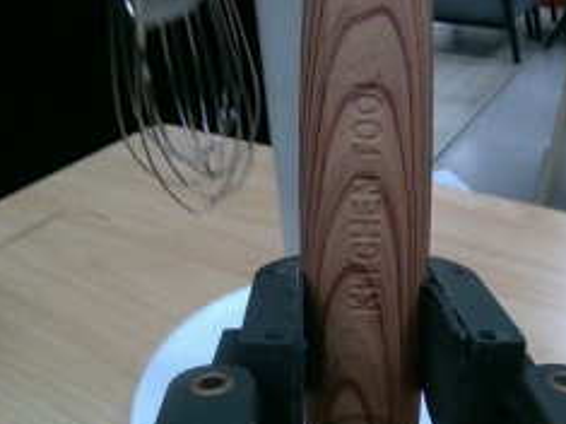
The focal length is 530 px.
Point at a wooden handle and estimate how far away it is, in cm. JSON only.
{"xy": [364, 75], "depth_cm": 8.4}
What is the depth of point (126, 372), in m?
0.330
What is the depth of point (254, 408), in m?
0.066
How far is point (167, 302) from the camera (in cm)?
38.2
